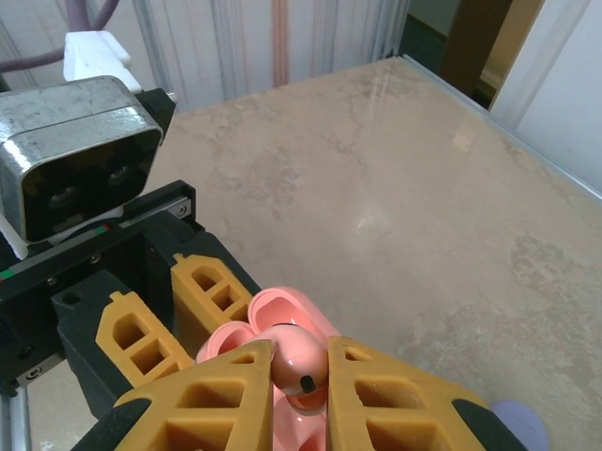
Prompt: Camera-to-spot at pixel column 109, row 280 range, in cm? Answer in JSON.
Response: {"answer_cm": 13.6}

Prompt: I'd like the distance from the camera to the spot at pixel column 181, row 173. Measure in cm. Answer in JSON.
Response: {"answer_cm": 52.7}

Prompt: Give me the depth of the spot at pixel column 558, row 58. Measure in cm. Answer in JSON.
Response: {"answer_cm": 58.8}

Prompt: closer one? the spot at pixel column 182, row 313 / the spot at pixel column 489, row 188
Answer in JSON.
Response: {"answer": "spot at pixel column 182, row 313"}

